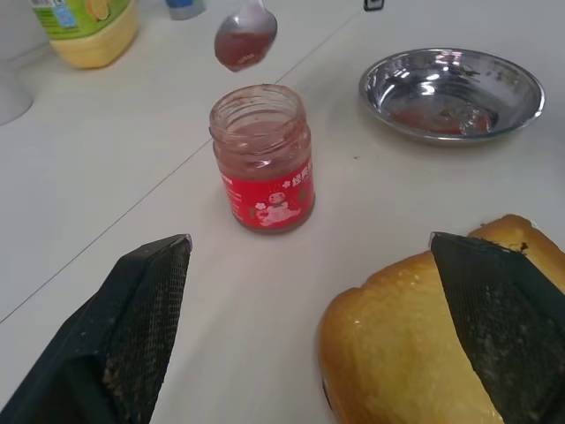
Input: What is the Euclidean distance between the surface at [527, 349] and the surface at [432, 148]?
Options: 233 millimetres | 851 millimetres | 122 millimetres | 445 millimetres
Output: 233 millimetres
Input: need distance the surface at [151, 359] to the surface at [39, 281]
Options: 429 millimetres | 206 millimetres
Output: 206 millimetres
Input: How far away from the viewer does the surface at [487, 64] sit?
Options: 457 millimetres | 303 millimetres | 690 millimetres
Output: 303 millimetres
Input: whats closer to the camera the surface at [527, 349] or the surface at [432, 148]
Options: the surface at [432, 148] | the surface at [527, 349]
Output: the surface at [527, 349]
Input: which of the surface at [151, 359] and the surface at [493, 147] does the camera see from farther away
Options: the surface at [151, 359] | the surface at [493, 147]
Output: the surface at [493, 147]
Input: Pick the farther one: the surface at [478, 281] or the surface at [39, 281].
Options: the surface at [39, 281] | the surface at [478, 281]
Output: the surface at [39, 281]
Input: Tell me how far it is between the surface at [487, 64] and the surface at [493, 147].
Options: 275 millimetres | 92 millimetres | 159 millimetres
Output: 92 millimetres
